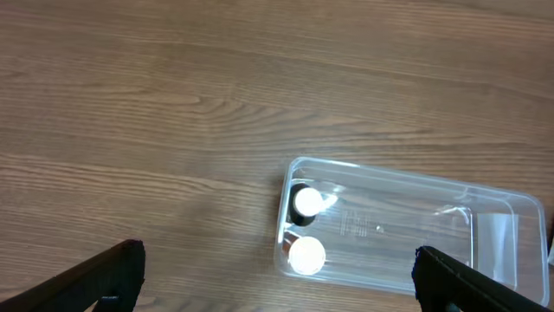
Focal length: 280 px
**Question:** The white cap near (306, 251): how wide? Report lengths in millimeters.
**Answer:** 34 millimeters

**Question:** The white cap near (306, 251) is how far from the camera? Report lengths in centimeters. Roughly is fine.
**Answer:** 26 centimeters

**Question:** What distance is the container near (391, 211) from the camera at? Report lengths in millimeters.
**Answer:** 422 millimeters

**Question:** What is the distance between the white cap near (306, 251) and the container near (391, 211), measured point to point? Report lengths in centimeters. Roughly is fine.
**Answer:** 22 centimeters

